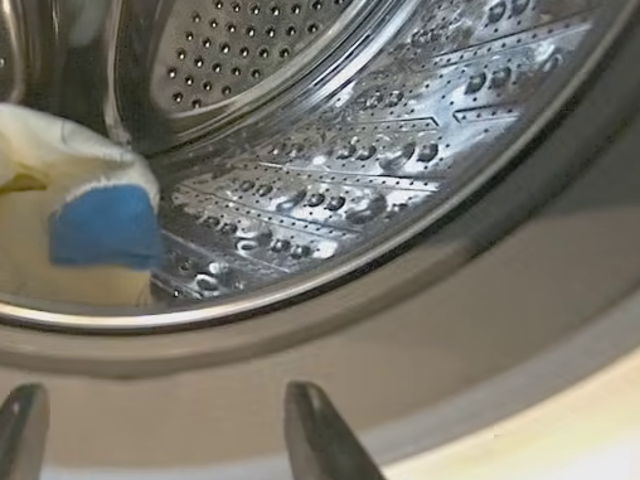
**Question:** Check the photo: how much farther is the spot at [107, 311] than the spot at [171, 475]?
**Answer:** Approximately 6.3 cm.

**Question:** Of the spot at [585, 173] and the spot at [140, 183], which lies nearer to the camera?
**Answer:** The spot at [585, 173].

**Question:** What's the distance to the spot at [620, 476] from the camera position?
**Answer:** Approximately 24.9 cm.

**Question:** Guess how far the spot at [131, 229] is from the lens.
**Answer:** Approximately 33.5 cm.

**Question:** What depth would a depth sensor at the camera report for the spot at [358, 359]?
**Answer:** Approximately 23.1 cm.

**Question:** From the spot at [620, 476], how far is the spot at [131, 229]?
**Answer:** Approximately 24.9 cm.

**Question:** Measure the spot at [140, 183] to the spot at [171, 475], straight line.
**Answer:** Approximately 19.9 cm.

